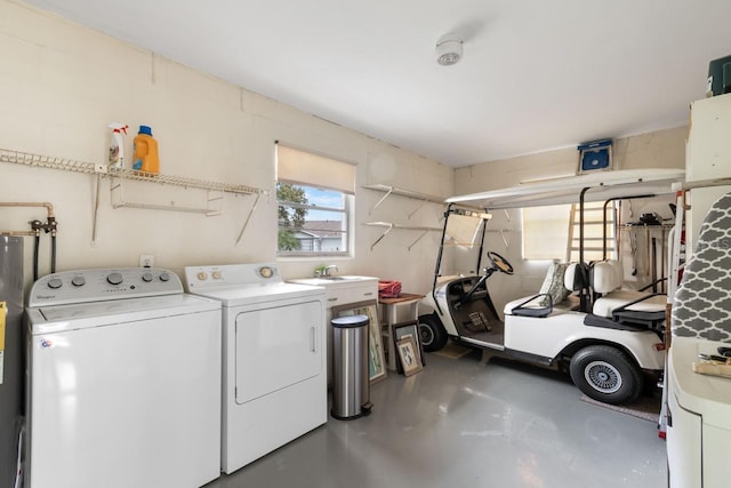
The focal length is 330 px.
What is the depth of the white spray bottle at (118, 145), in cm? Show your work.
Edges: (118, 122), (118, 168)
True size ≈ 27.3 cm
Apparent size = 168 - 122 = 46 px
Depth = focal length * true size / apparent size = 330 * 27.3 / 46 = 195.8 cm
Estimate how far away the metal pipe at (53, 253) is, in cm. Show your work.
Edges: (53, 234), (53, 273)
True size ≈ 21.8 cm
Apparent size = 273 - 234 = 39 px
Depth = focal length * true size / apparent size = 330 * 21.8 / 39 = 184.5 cm
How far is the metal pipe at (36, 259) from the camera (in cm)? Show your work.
Edges: (37, 232), (35, 281)
True size ≈ 26.5 cm
Apparent size = sqrt((37 - 35)^2 + (281 - 232)^2) = 49 px
Depth = focal length * true size / apparent size = 330 * 26.5 / 49 = 178.5 cm
